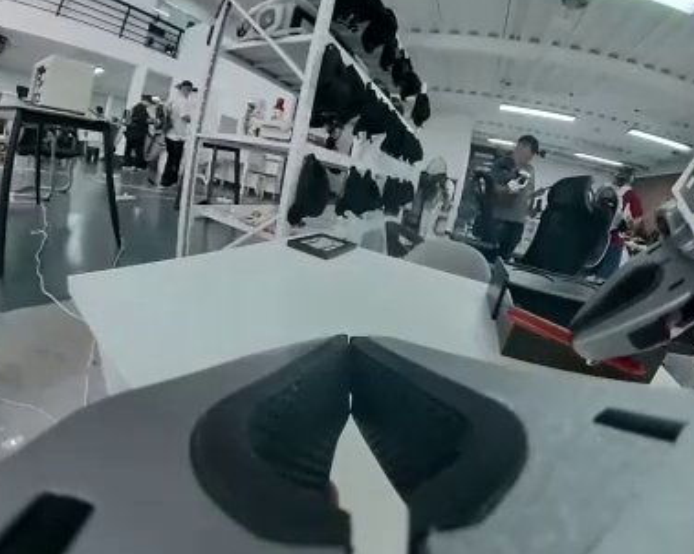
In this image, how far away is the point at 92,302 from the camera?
0.255 meters

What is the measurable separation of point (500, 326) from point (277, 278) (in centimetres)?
35.4

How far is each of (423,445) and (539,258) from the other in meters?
1.402

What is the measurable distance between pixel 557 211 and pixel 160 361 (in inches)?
56.81

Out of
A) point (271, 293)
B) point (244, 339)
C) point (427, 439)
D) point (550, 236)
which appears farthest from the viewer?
point (550, 236)

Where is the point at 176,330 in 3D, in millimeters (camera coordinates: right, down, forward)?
(-176, 63, 272)

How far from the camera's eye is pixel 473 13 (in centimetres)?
181.9

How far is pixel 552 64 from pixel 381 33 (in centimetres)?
298.3

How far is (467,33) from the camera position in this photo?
2200mm

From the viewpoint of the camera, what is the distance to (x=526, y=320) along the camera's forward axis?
0.707ft

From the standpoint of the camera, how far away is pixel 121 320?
0.251 m

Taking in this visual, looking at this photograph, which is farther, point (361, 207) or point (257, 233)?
point (361, 207)

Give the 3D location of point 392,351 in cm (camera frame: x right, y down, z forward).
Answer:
(1.6, 2.7, 10.0)

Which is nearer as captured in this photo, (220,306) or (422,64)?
(220,306)

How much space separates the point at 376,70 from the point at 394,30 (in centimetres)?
46.0

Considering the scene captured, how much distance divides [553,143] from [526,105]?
0.839 meters

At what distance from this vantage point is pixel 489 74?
2.980 metres

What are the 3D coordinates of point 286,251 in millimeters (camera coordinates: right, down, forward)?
(-129, -52, 585)

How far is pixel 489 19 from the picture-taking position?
183.7 cm

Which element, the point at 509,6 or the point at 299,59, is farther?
the point at 509,6

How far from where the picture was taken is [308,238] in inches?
26.71

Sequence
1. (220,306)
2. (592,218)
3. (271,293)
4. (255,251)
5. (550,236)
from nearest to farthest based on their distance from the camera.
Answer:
1. (220,306)
2. (271,293)
3. (255,251)
4. (592,218)
5. (550,236)

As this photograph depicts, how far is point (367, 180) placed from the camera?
1380 mm
